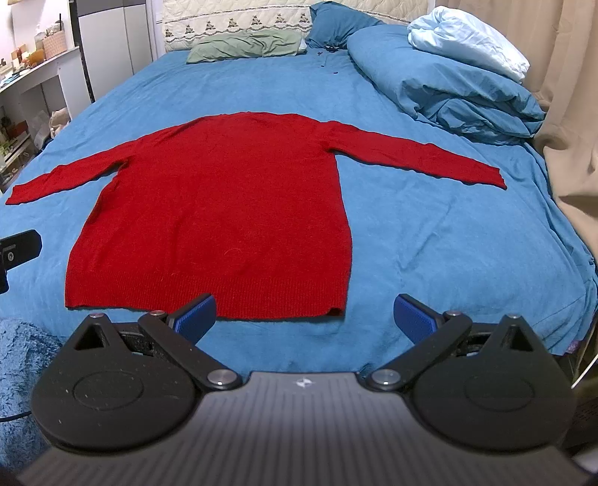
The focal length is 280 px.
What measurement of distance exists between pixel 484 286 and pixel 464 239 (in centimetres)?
8.9

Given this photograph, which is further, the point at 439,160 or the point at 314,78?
the point at 314,78

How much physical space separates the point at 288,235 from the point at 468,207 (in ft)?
1.069

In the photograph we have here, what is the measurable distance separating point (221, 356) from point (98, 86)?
157.1 cm

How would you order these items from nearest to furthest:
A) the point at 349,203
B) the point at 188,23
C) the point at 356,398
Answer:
the point at 356,398
the point at 349,203
the point at 188,23

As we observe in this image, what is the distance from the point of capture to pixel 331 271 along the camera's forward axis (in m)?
0.324

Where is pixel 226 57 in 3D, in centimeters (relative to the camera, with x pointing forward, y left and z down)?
(121.3, 40.5, -96.2)

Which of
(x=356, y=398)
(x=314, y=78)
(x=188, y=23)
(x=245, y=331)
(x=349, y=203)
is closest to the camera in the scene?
(x=356, y=398)

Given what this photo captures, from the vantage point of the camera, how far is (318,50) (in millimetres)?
1292

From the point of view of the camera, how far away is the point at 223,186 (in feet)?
1.444

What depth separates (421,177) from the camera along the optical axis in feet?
1.604

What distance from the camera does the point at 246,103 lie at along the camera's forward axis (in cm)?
74.7

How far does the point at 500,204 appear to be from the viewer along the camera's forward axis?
44.9 centimetres

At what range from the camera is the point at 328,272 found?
1.059 feet

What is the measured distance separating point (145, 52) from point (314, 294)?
6.839ft

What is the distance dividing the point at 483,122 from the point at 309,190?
557mm

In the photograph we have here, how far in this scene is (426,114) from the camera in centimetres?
65.4

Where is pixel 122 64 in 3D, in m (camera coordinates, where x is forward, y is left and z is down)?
(1.185, 1.109, -1.068)

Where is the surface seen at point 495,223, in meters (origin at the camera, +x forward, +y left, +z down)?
(0.409, -0.339, -0.028)

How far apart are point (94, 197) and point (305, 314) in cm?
45.5

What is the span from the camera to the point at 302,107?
2.386 feet

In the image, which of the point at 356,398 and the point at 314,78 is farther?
the point at 314,78

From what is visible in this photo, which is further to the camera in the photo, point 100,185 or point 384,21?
point 384,21
